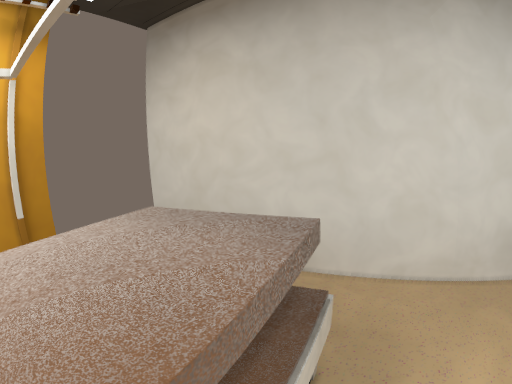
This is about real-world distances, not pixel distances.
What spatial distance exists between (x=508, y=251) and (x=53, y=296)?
8.326 ft

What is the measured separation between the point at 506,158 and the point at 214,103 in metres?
2.436

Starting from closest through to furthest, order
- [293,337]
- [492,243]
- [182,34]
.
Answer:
1. [293,337]
2. [492,243]
3. [182,34]

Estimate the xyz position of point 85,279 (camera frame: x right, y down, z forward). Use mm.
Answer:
(-381, 196, 466)

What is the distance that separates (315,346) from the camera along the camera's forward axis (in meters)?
0.723

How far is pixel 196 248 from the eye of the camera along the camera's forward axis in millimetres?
661

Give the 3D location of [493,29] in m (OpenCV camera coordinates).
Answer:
(1.758, -1.203, 1.040)

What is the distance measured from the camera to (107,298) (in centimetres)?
40.1

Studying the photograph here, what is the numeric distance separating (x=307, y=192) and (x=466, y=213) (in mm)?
1255

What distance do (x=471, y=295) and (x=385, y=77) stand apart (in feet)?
5.544

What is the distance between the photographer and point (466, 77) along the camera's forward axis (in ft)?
4.124

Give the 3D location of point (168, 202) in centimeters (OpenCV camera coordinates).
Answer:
(-93.5, 11.2, 264.6)

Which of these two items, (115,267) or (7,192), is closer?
(115,267)

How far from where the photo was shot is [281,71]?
1869mm

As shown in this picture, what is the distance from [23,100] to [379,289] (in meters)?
3.069

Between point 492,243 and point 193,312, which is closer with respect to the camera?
point 193,312

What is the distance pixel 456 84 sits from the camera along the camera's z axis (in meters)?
1.307

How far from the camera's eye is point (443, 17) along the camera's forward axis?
1219mm

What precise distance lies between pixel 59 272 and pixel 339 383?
1.171 meters

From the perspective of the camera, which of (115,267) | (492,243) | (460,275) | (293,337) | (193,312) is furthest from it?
(460,275)

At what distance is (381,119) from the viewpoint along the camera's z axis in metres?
1.615

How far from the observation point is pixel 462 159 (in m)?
1.388

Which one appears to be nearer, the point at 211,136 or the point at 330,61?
the point at 330,61
